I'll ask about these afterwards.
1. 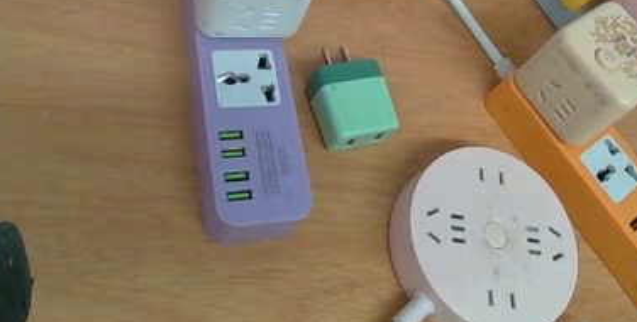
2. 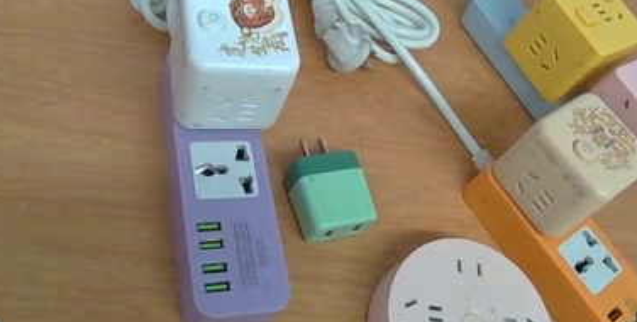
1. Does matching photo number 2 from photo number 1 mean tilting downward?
no
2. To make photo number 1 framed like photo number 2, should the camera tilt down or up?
up
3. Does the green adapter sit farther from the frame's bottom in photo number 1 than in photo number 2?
yes
